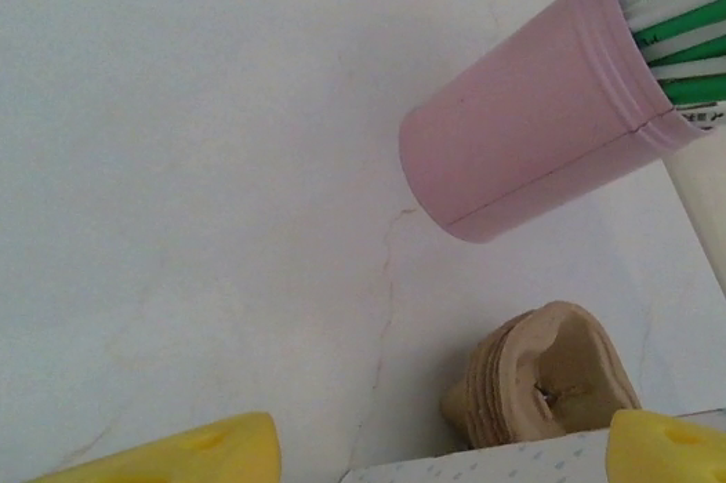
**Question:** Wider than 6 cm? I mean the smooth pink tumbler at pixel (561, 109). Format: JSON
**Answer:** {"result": true}

